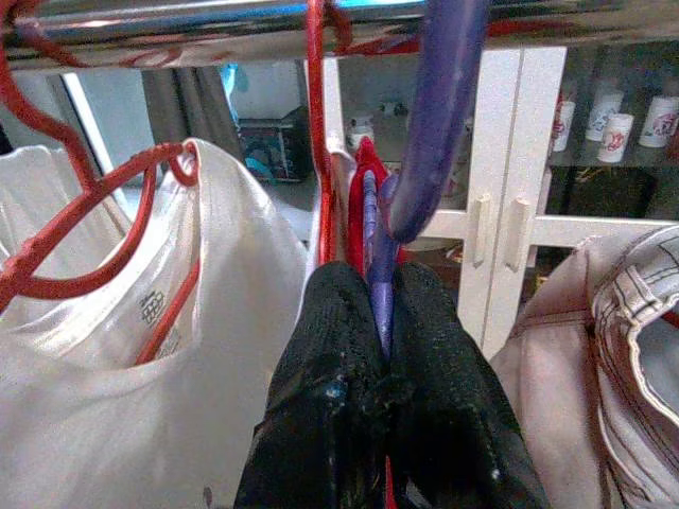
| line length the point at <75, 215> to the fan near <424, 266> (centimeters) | Not visible |
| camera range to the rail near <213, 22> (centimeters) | 11.7 |
